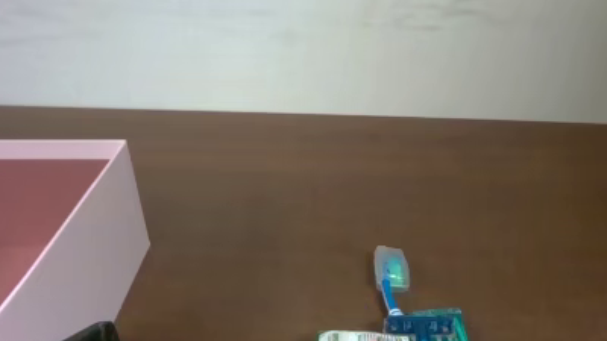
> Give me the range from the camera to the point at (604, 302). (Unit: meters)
0.327
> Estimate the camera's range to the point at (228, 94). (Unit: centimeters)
63.2
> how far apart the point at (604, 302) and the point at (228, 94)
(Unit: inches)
18.6
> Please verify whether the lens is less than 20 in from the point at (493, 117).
Nope.
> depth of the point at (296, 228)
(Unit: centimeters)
41.9
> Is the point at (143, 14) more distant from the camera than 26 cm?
Yep.
